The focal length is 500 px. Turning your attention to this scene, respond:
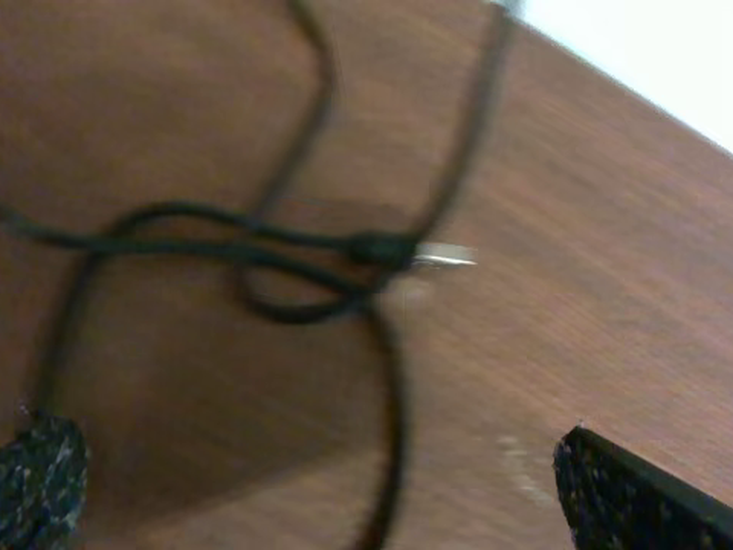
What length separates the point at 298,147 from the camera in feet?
0.46

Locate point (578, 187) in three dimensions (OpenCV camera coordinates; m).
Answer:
(0.072, -0.030, 0.175)

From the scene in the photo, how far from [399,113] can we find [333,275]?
0.06m

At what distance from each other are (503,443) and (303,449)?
0.05 meters

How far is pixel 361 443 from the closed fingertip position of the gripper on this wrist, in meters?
0.03

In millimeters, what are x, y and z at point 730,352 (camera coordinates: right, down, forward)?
(122, 26, 173)

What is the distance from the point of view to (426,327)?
13.7 centimetres

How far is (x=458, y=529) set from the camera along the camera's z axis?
0.400ft

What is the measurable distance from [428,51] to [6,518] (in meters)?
0.17

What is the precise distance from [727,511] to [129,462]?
0.343 ft

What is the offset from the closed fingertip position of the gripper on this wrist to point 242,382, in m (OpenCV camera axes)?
(-0.022, -0.008, 0.021)

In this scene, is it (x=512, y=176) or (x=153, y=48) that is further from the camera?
(x=512, y=176)

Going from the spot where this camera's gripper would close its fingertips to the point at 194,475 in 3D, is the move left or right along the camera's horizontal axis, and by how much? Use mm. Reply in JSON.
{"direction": "left", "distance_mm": 30}

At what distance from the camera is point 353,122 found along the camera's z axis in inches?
5.94

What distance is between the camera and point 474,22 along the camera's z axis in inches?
7.30

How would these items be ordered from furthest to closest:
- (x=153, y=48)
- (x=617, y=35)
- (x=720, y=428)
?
1. (x=617, y=35)
2. (x=720, y=428)
3. (x=153, y=48)

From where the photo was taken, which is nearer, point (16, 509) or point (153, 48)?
point (16, 509)

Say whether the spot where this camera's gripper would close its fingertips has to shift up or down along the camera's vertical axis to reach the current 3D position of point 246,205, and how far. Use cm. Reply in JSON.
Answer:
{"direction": "up", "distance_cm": 5.2}

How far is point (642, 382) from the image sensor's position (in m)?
0.16

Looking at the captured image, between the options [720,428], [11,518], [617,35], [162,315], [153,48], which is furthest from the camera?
[617,35]

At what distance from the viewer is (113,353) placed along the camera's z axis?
0.11 metres

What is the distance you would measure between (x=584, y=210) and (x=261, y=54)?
117 mm

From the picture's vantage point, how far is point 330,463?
0.12 metres

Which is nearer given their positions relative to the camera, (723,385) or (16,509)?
(16,509)

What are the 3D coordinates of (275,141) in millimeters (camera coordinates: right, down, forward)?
(-26, -38, 139)

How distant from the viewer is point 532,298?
152 mm
